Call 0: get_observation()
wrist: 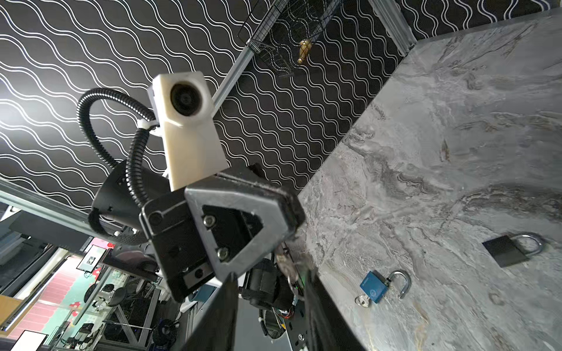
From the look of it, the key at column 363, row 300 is 36.6 cm from the camera.
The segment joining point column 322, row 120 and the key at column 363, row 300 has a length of 50.9 cm.
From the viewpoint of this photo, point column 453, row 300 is 28.0 cm away.
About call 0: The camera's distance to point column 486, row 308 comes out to 25.5 cm.
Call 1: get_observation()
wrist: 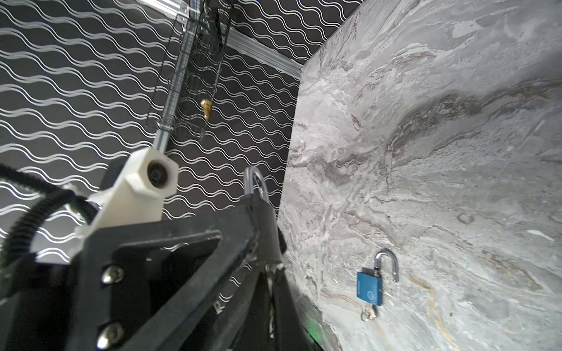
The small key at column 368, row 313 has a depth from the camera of 29.3 cm.
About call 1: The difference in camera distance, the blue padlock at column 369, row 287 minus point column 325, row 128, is -21.6 cm.
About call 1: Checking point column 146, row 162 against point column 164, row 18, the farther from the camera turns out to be point column 164, row 18.
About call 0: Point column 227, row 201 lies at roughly 10.6 cm from the camera.
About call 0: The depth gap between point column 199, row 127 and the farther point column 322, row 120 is 54.1 cm.
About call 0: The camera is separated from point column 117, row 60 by 48.0 cm.
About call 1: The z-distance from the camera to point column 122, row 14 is 56.8 cm.
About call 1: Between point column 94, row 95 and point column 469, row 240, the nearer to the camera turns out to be point column 469, row 240.
